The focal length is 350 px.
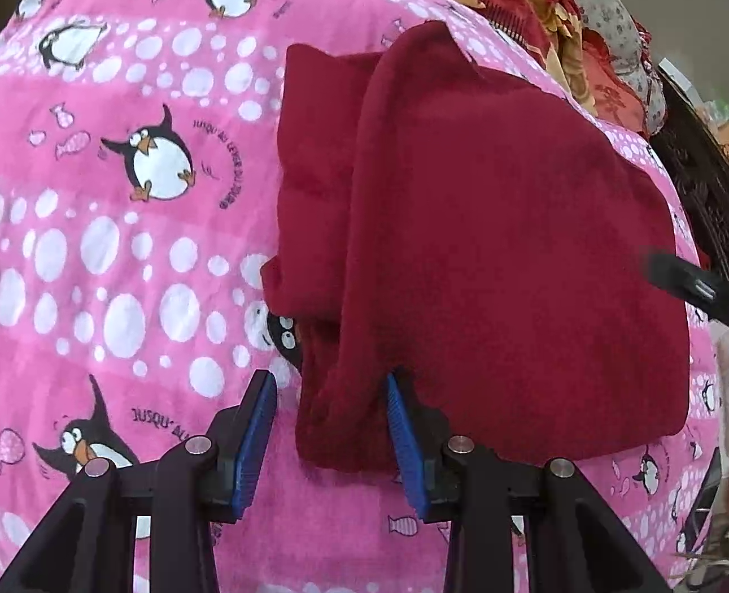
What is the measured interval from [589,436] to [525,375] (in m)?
0.057

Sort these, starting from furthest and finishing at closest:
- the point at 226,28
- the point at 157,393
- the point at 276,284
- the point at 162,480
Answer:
the point at 226,28 > the point at 276,284 > the point at 157,393 > the point at 162,480

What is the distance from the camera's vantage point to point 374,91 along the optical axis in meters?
0.140

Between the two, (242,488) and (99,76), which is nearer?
(242,488)

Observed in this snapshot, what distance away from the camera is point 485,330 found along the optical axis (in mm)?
139

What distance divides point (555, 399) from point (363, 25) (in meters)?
0.245

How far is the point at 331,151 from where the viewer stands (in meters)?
0.142

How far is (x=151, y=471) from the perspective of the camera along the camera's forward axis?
6.7cm

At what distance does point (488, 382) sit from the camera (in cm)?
13.9

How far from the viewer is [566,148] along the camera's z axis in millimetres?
158

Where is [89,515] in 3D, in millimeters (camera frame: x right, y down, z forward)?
(-56, 47, 44)

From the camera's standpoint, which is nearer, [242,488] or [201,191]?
[242,488]

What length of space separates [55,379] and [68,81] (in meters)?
0.164

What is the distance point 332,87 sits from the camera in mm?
150

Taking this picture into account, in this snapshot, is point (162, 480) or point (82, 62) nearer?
point (162, 480)

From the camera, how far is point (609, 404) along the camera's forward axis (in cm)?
14.0

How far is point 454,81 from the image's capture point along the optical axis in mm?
171

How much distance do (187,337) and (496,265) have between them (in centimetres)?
12.9

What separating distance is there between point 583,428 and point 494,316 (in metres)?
0.080

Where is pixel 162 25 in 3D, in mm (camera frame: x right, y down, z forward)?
(-121, -170, 139)

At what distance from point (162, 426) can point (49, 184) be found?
0.394ft

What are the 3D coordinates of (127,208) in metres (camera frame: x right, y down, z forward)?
(-0.100, -0.037, 0.120)

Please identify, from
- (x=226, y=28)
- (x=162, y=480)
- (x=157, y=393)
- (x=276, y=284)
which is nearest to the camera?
(x=162, y=480)
